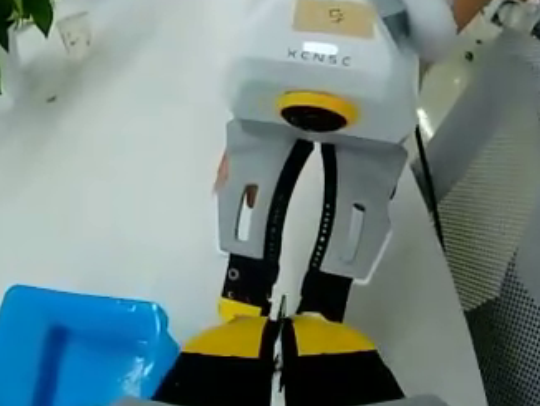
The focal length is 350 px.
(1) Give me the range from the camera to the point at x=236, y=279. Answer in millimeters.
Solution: I'd estimate 162mm.
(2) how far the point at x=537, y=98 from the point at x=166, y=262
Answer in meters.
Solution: Looks like 0.316m.
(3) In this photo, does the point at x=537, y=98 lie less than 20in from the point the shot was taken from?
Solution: yes
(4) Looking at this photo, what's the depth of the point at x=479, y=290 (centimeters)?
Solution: It's roughly 24.7cm from the lens.
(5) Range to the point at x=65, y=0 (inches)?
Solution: Approximately 41.5in.
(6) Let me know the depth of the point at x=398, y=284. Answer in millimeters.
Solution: It's about 238mm away.
